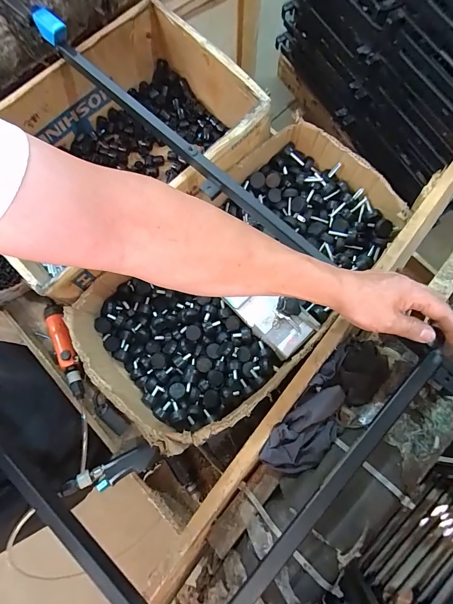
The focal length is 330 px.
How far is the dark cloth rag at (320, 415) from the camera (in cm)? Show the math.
Edges: (376, 346), (274, 469)
Real span ~ 23.0 cm
Apparent span = sqrt((376 - 274)**2 + (469 - 346)**2) = 160 px
Depth = focal length * real span / apparent span = 330 * 23.0 / 160 = 47.4 cm
